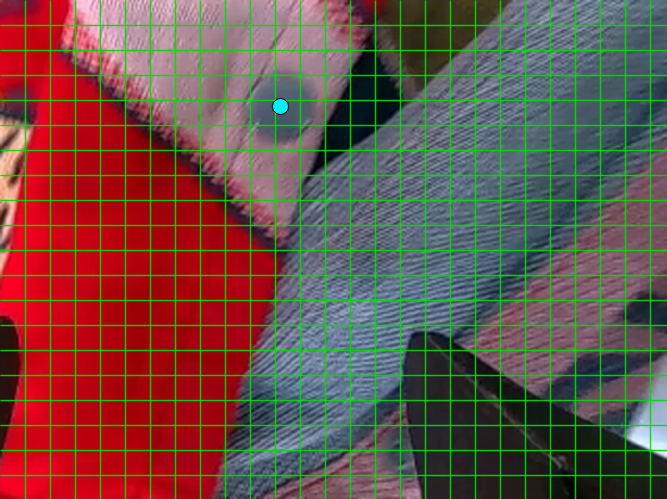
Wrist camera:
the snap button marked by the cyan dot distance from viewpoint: 17.3 centimeters
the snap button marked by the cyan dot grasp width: 1.4 centimeters
